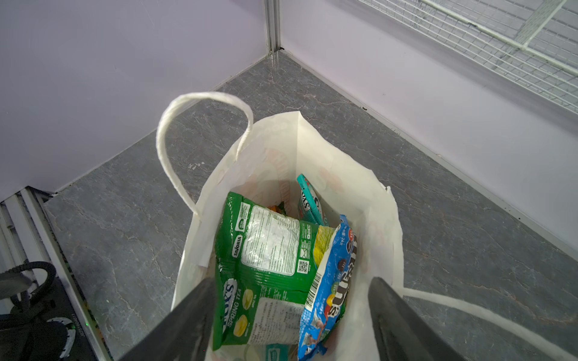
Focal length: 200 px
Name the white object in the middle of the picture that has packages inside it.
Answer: a bag with handles
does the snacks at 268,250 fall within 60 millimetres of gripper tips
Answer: no
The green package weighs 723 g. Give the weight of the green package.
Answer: 723 g
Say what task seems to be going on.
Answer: packing or unpacking a bag
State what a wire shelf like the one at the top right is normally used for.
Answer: storing or displaying items
